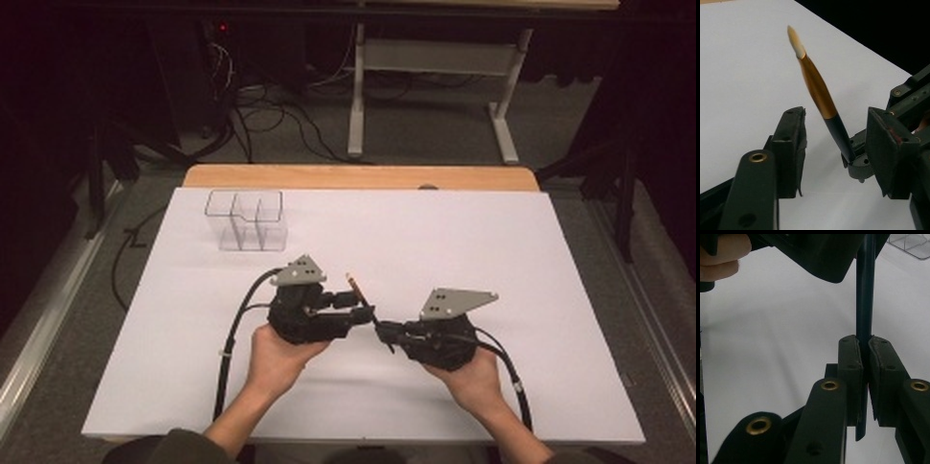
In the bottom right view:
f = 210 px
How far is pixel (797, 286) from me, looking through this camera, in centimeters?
31.6 cm.
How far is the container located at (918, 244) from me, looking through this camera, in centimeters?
30.9 cm.
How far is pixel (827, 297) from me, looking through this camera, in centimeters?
28.3 cm.
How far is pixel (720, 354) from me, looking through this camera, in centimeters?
25.4 cm.
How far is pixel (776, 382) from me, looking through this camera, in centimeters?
21.0 cm.
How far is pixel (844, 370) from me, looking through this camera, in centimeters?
7.7 cm.
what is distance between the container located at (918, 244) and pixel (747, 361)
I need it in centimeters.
30.6 cm.
